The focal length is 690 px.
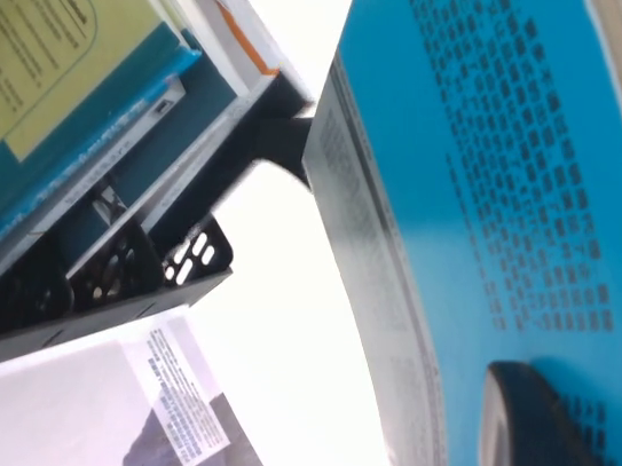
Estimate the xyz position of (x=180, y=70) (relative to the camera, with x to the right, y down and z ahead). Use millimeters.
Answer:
(-66, -82, 350)

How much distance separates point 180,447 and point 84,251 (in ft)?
0.538

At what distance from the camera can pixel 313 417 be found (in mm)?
682

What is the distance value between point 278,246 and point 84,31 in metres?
0.492

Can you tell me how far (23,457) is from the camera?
41.8cm

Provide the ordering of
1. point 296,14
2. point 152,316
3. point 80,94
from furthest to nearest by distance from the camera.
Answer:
point 296,14, point 152,316, point 80,94

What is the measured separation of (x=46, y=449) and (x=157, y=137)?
20.7 centimetres

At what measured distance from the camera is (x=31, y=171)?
36.5 cm

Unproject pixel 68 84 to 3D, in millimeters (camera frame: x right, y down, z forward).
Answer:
(-122, -75, 353)

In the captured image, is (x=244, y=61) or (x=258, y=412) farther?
(x=258, y=412)

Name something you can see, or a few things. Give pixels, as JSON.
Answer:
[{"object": "book", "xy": [509, 181]}]

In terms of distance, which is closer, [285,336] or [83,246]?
[83,246]

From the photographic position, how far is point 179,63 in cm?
34.4

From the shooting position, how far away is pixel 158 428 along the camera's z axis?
0.495m

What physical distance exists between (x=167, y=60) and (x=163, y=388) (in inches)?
10.69

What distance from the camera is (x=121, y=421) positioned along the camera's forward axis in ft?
1.569

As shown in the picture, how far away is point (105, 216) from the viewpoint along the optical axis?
16.41 inches

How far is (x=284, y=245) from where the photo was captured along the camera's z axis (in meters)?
0.831
